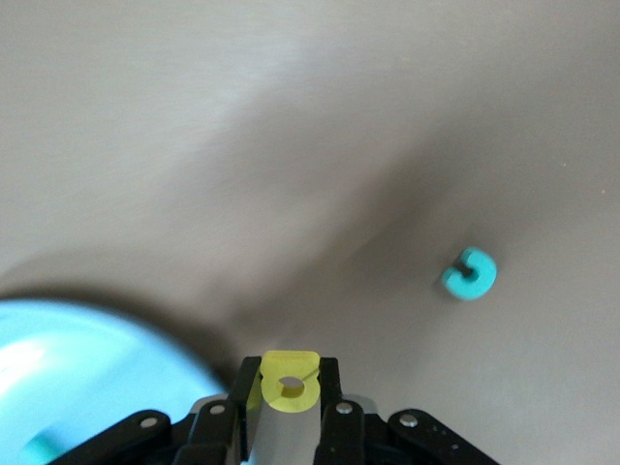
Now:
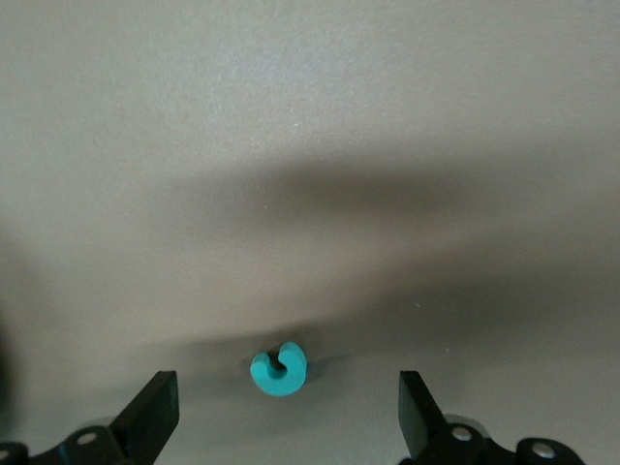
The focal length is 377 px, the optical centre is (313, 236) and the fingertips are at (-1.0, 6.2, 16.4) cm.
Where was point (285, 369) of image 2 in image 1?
[473, 272]
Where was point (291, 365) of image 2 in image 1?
[481, 264]
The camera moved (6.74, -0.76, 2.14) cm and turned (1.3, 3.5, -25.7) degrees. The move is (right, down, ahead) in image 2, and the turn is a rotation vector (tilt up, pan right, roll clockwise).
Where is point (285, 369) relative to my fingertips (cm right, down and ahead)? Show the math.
Same point in image 1: (473, 272)
Lens distortion: small
Without the rotation = (473, 272) rotated by (-1.3, -3.5, 25.7) degrees = (415, 339)
Shift in x = 415 - 285 = 130 px
Pixels from centre = 415 - 313 = 102 px
Depth = (focal length · move right - pixels from centre · move ahead) / shift = (377 · 6.74 - 102 · 2.14) / 130 = (2540.98 - 218.28) / 130 = 2322.7 / 130 = 17.9 cm
Right of the camera = (x - centre x) · depth / focal length = (285 - 313) · 17.9 / 377 = -1.3 cm
Down from the camera = (y - centre y) · depth / focal length = (369 - 236) · 17.9 / 377 = 6.3 cm
Offset = (right, down, depth) - fingertips = (-1.3, 6.3, 17.9) - (-1.0, 6.2, 16.4) = (-0.3, 0.1, 1.5) cm
Between the fingers? maybe
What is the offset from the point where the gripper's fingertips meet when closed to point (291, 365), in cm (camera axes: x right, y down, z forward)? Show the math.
Same point in image 1: (481, 264)
Lens distortion: small
Without the rotation = (481, 264) rotated by (-1.3, -3.5, 25.7) degrees = (426, 335)
Shift in x = 426 - 291 = 135 px
Pixels from centre = 426 - 313 = 113 px
Depth = (focal length · move right - pixels from centre · move ahead) / shift = (377 · 6.74 - 113 · 2.14) / 135 = (2540.98 - 241.82) / 135 = 2299.16 / 135 = 17.0 cm
Right of the camera = (x - centre x) · depth / focal length = (291 - 313) · 17.0 / 377 = -1.0 cm
Down from the camera = (y - centre y) · depth / focal length = (365 - 236) · 17.0 / 377 = 5.8 cm
Offset = (right, down, depth) - fingertips = (-1.0, 5.8, 17.0) - (-1.0, 6.2, 16.4) = (0.0, -0.4, 0.6) cm
Between the fingers? maybe
